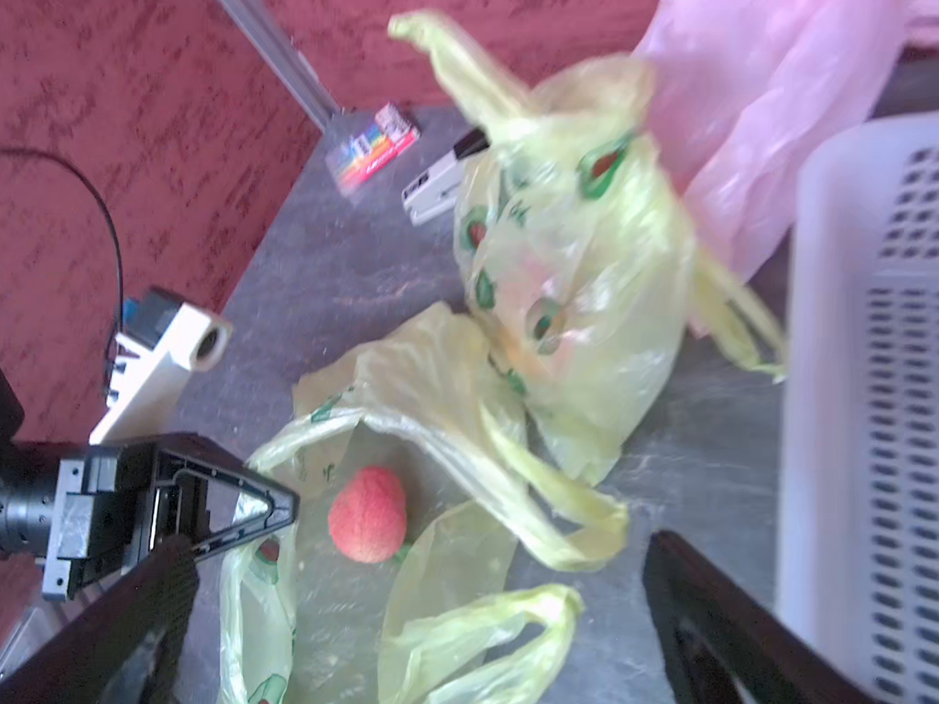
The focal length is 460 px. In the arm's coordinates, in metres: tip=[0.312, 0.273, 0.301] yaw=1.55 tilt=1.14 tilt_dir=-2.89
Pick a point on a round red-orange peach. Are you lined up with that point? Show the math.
Round red-orange peach: pixel (367, 514)
Spot straight below the gripper: (634, 619)
Error right in the picture ≈ -0.173 m
Error up in the picture ≈ 0.063 m
Picture right, in the arm's axes = (cos(yaw), sin(yaw)) = (cos(1.55), sin(1.55)) = (0.021, 1.000)
Picture up, in the arm's axes = (-sin(yaw), cos(yaw)) = (-1.000, 0.021)
Move = error right * picture right + error up * picture up = -0.173 * (0.021, 1.000) + 0.063 * (-1.000, 0.021) = (-0.067, -0.172) m
Goal = tip + move = (0.312, 0.273) + (-0.067, -0.172) = (0.245, 0.101) m
Distance to move = sqrt((-0.067)^2 + (-0.172)^2) = 0.185 m
Lined up (within 0.02 m)? 0.185 >= 0.02, so no
